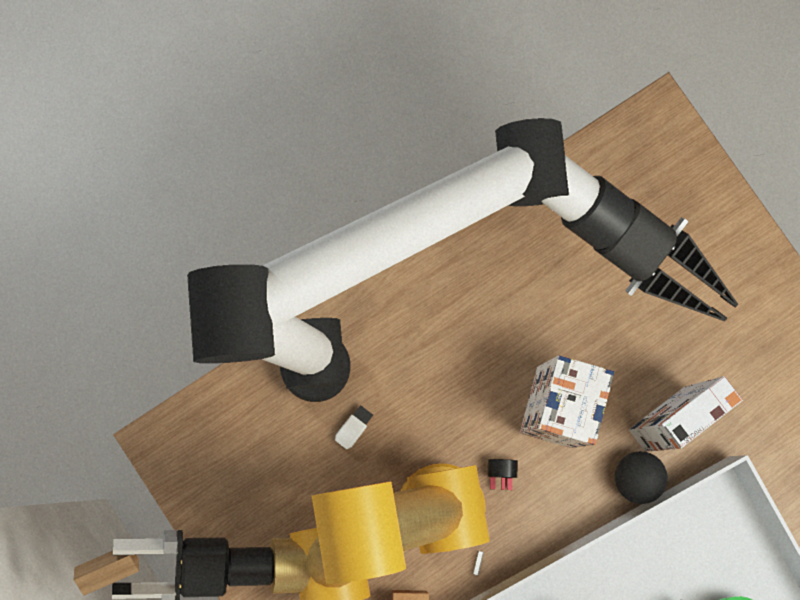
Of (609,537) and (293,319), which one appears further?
(609,537)

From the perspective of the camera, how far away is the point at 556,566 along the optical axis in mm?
1610

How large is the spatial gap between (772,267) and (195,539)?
2.729 feet

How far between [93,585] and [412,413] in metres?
0.448

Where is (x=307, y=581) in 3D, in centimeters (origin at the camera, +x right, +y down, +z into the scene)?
(-11.0, 33.4, 149.4)

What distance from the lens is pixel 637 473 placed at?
1.571m

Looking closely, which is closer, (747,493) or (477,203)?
(477,203)

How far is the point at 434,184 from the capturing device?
1196 mm

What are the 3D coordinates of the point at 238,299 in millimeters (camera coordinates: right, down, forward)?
(-133, 0, 1034)

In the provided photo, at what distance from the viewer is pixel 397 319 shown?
164.7 centimetres

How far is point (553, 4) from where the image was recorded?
264.1 centimetres

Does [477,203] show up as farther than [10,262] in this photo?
No

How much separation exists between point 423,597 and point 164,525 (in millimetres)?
1021

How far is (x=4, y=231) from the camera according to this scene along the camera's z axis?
2.514 metres

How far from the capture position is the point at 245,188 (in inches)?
100.45

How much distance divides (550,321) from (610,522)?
10.65 inches

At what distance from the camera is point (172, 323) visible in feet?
8.220
